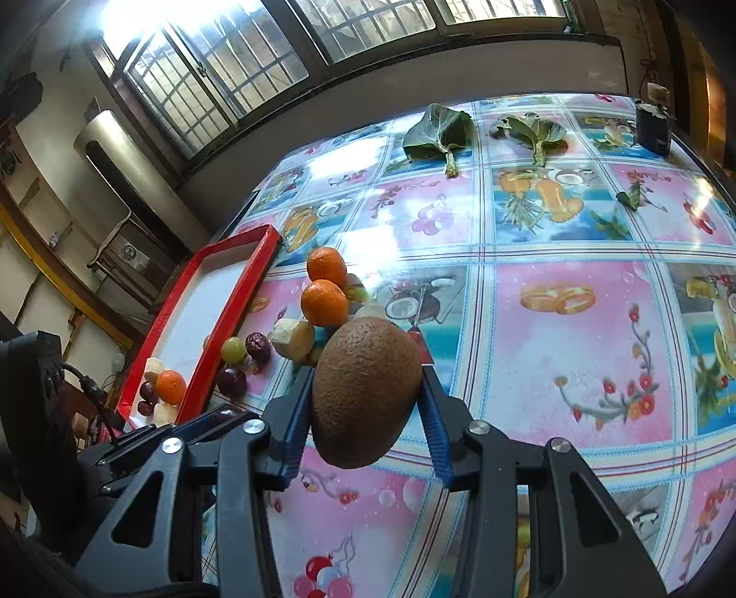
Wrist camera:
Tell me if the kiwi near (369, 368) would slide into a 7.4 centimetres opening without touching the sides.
yes
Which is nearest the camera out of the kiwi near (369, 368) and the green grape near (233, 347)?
the kiwi
